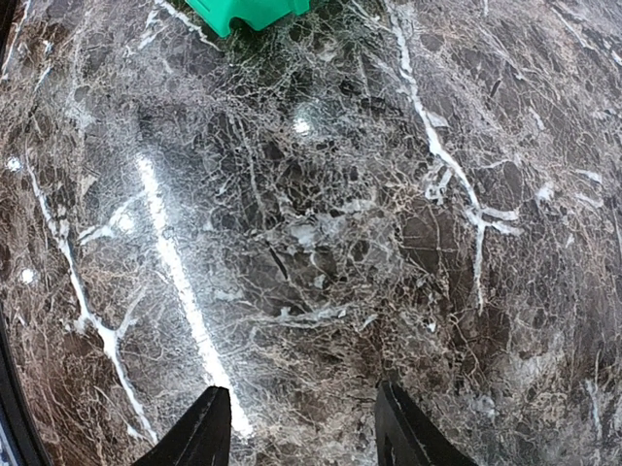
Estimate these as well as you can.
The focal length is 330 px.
How should I move, left or right, to get my gripper in line with the green three-part bin near column 259, row 14? left
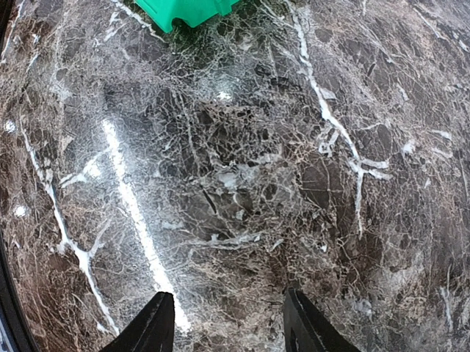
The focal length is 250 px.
How should I move, left or right, to get my gripper in line with the green three-part bin near column 193, row 11? left
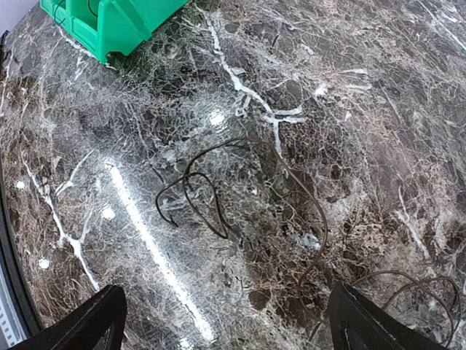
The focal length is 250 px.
How should I move, left or right, to get my gripper in line with the green bin near column 107, row 25? left
